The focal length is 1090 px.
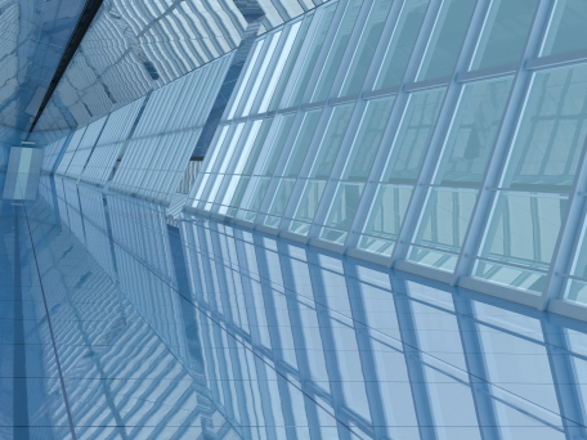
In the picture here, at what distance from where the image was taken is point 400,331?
25.1ft

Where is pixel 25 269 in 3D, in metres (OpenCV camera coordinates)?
(-2.30, 0.35, 10.42)

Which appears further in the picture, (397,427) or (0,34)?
(0,34)

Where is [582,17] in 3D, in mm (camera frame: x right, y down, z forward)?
(9672, -6409, 36185)

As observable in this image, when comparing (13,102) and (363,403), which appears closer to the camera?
(363,403)

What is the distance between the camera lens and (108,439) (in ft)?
14.0

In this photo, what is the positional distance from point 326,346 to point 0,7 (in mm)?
17772

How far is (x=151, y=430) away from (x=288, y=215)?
48.8ft

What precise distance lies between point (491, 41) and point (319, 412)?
30.0 m

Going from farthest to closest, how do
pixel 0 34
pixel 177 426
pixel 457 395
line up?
pixel 0 34 → pixel 457 395 → pixel 177 426

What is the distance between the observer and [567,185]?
34336 mm

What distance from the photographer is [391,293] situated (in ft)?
33.4

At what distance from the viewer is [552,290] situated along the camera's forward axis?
9.54 m

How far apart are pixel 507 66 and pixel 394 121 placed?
3.57m

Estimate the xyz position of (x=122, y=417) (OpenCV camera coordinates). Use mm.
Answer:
(-617, 676, 4621)

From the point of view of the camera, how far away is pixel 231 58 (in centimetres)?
3300

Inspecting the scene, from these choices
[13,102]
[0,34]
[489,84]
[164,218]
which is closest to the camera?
[164,218]

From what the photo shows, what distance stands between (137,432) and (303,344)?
251cm

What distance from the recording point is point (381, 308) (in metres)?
8.98

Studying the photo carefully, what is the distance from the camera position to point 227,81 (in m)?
24.8

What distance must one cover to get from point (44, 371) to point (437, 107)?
2728 centimetres

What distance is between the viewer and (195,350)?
635 cm
